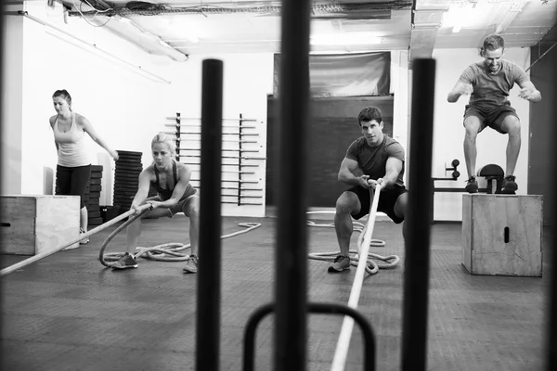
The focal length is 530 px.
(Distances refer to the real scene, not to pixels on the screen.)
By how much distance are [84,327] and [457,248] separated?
13.9ft

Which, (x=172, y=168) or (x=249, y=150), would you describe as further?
(x=249, y=150)

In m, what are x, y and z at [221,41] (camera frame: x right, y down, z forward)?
(-1.02, -2.57, 9.43)

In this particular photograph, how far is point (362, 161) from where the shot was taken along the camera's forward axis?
13.6 ft

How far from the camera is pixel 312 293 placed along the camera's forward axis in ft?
10.8

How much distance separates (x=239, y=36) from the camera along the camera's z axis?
9.10 meters

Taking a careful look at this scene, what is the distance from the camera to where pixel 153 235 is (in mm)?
6539

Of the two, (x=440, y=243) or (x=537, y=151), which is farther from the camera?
(x=537, y=151)

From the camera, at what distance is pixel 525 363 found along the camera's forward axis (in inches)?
81.3

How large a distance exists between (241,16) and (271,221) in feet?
11.6

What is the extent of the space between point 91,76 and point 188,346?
659cm

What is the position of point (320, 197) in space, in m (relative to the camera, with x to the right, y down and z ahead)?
(0.90, 0.25, 11.34)

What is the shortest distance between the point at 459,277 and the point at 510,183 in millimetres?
981

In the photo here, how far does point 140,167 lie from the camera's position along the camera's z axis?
8523 millimetres

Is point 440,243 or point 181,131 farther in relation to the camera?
point 181,131

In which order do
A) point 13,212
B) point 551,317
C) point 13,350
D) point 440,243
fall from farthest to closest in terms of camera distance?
1. point 440,243
2. point 13,212
3. point 13,350
4. point 551,317

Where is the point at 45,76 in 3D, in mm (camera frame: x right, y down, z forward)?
(-2981, -1393, 6758)

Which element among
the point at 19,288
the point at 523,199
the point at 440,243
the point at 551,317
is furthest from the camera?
the point at 440,243

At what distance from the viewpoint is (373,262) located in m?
4.19

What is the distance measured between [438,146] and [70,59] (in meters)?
6.18

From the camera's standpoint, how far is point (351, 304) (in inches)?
74.2

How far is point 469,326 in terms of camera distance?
2598 millimetres

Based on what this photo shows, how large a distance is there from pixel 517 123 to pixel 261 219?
590 cm
